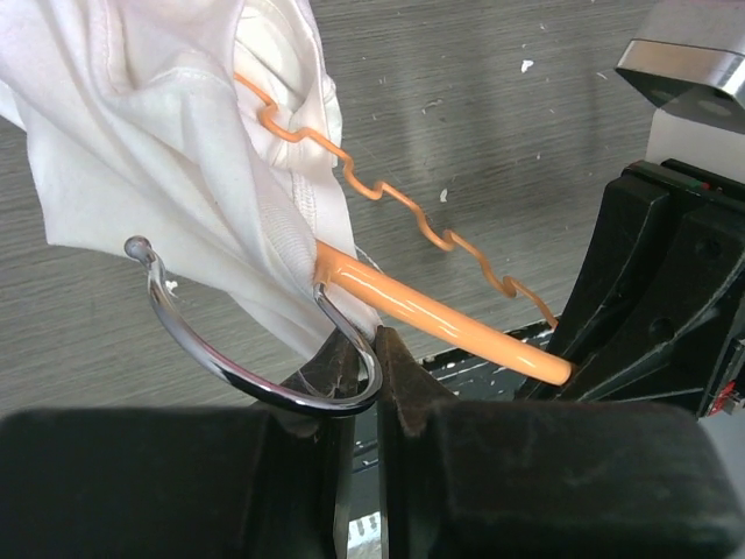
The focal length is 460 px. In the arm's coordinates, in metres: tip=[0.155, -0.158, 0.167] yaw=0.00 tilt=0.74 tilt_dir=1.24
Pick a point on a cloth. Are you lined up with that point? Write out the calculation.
Cloth: pixel (151, 146)
Going straight down, the gripper lands at: (365, 333)
Gap right in the image: about -0.064 m
Gap up in the image: about 0.059 m
Image right, in the arm's axes = (cos(yaw), sin(yaw)) = (cos(0.00), sin(0.00)) = (1.000, 0.000)
Image up, in the arm's axes = (-sin(yaw), cos(yaw)) = (0.000, 1.000)
Move = gap right * image right + gap up * image up = -0.064 * (1.000, 0.000) + 0.059 * (0.000, 1.000) = (-0.064, 0.059) m
Target = tip + move = (0.155, -0.158) + (-0.064, 0.059) = (0.091, -0.099) m
Length of the move = sqrt((-0.064)^2 + 0.059^2) = 0.087 m
Lined up (within 0.02 m)? 0.087 >= 0.02, so no
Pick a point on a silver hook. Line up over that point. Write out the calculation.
Silver hook: pixel (314, 408)
Going straight down, the gripper lands at: (365, 333)
Gap right in the image: about -0.028 m
Gap up in the image: about 0.008 m, ignoring height (the point only appears below the landing spot because of the viewpoint)
Image right, in the arm's axes = (cos(yaw), sin(yaw)) = (cos(0.00), sin(0.00)) = (1.000, 0.000)
Image up, in the arm's axes = (-sin(yaw), cos(yaw)) = (0.000, 1.000)
Move = gap right * image right + gap up * image up = -0.028 * (1.000, 0.000) + 0.008 * (0.000, 1.000) = (-0.028, 0.008) m
Target = tip + move = (0.155, -0.158) + (-0.028, 0.008) = (0.127, -0.150) m
Length of the move = sqrt((-0.028)^2 + 0.008^2) = 0.029 m
Already lined up (within 0.02 m)? 0.029 >= 0.02, so no
